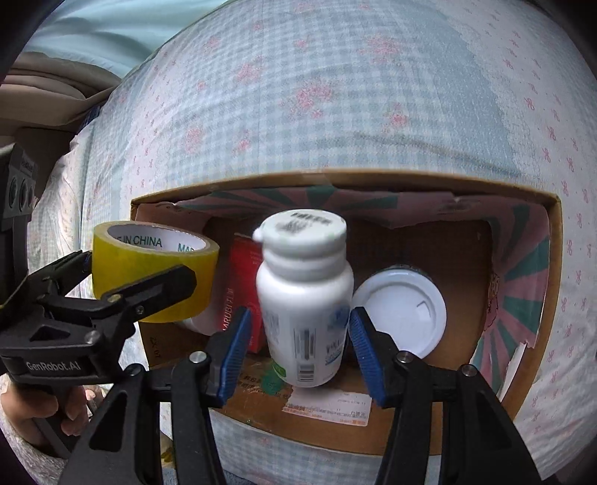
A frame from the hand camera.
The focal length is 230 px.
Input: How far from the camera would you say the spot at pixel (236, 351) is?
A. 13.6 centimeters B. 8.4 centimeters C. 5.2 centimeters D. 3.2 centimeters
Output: B.
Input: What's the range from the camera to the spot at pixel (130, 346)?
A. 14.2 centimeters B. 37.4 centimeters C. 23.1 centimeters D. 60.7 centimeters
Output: B.
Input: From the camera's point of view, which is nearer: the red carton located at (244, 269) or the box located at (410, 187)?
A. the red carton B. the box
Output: B.
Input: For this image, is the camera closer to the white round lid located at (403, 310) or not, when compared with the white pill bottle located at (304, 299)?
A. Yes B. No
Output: B.
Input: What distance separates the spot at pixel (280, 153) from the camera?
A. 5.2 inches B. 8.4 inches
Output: B.
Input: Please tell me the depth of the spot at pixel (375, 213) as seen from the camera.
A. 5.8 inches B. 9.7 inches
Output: A.
